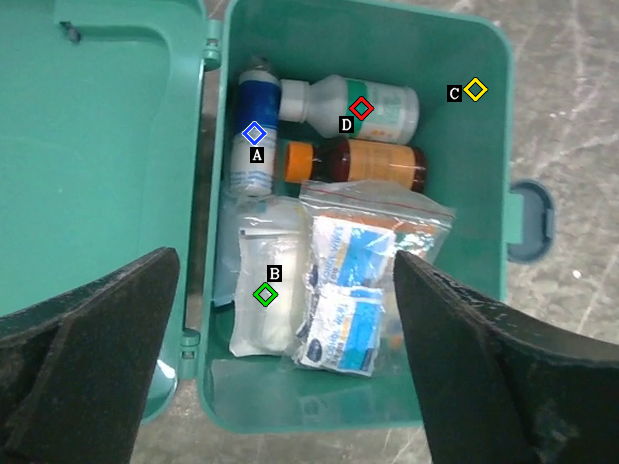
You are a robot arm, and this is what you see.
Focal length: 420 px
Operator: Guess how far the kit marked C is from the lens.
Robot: 25 centimetres.
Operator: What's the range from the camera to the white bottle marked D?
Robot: 29 centimetres.
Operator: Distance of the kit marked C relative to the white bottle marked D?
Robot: 7 centimetres.
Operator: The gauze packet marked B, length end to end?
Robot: 11 centimetres.
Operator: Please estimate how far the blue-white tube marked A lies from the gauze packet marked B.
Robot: 11 centimetres.
